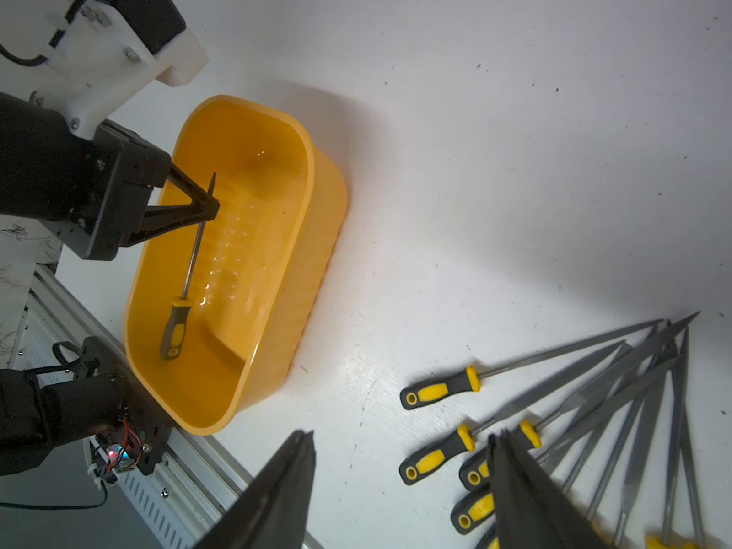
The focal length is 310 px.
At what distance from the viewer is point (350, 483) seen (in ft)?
0.864

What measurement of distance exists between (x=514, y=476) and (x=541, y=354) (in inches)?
5.62

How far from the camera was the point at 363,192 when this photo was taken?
27.4 cm

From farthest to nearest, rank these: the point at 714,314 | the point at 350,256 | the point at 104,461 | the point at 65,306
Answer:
1. the point at 65,306
2. the point at 104,461
3. the point at 350,256
4. the point at 714,314

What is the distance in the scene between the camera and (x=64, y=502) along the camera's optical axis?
0.469 meters

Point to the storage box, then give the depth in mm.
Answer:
(329, 204), 251 mm

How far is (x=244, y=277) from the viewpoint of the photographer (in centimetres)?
33.2

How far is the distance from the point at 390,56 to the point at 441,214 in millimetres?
144

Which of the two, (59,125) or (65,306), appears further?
(65,306)

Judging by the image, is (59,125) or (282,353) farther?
(282,353)

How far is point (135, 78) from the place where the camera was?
0.188m

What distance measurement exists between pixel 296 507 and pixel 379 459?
0.598 ft

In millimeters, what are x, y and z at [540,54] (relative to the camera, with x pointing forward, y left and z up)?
(212, -127, 149)

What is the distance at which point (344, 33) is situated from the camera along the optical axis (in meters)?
0.295

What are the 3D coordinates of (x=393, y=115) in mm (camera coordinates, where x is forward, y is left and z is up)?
(265, -25, 128)

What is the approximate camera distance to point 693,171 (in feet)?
0.545

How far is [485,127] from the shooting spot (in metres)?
0.227

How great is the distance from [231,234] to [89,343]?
0.277 m
